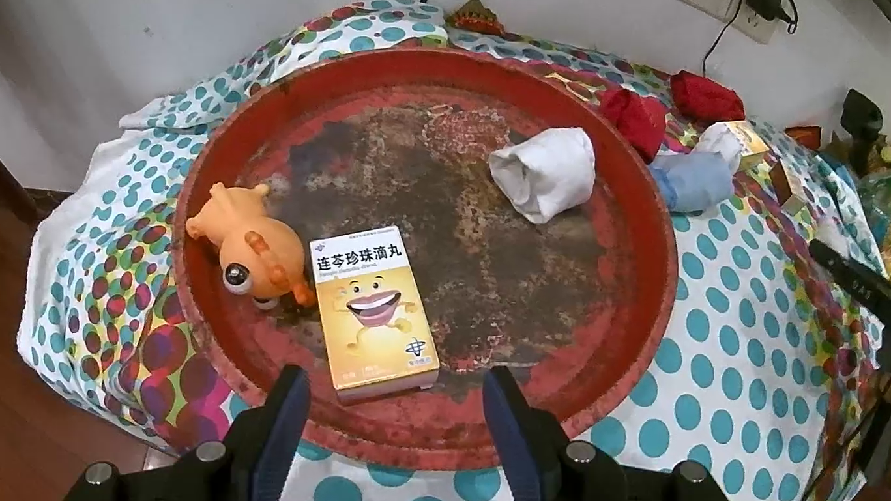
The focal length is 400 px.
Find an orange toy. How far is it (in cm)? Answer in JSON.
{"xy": [248, 256], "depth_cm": 18.8}
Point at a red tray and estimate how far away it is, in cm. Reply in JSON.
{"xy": [649, 298], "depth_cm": 20.9}
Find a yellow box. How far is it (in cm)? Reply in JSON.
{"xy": [375, 311], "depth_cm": 19.5}
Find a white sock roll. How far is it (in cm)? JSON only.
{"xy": [545, 171], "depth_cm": 22.8}
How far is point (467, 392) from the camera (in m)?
0.20
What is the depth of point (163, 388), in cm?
19.9
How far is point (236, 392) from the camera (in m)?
0.17
